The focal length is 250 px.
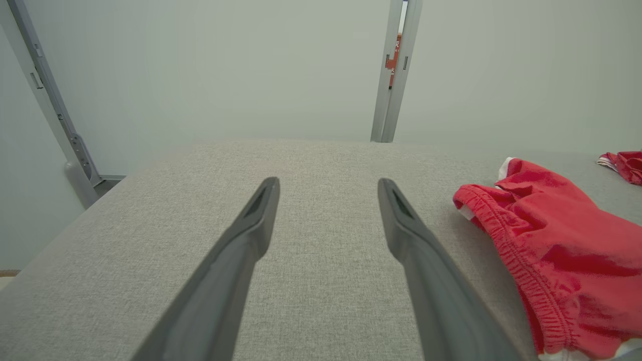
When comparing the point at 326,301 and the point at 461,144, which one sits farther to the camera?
the point at 461,144

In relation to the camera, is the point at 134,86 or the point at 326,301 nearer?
the point at 326,301

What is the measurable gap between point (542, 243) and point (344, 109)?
2.076 feet

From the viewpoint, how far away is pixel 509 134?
79.0 centimetres

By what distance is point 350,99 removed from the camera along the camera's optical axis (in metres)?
0.731

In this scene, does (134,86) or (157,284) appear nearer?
(157,284)

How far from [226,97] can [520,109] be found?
90.8cm

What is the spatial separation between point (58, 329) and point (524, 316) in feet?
1.220

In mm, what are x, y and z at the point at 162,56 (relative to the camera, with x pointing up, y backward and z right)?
(320, -661, -440)

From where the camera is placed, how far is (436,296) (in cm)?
6.0

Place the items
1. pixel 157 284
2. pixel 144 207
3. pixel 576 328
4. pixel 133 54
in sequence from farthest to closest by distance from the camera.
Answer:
pixel 133 54 → pixel 144 207 → pixel 157 284 → pixel 576 328

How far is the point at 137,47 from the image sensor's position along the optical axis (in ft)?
2.118

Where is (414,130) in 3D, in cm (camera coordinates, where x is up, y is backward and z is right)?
(13.5, -78.3, 30.0)

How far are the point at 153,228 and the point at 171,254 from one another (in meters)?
0.051

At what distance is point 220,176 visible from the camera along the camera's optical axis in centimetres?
35.2

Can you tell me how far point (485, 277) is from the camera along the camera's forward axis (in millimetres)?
222

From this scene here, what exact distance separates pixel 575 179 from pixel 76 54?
3.905 ft

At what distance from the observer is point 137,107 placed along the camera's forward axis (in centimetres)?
73.0

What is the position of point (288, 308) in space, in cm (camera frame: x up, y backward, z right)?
(-11.0, -19.5, -2.6)

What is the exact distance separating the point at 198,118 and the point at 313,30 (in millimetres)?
431

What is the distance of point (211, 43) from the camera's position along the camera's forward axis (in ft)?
2.123

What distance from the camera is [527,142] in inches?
31.63

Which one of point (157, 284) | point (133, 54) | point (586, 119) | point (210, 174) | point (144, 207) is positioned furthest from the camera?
point (586, 119)
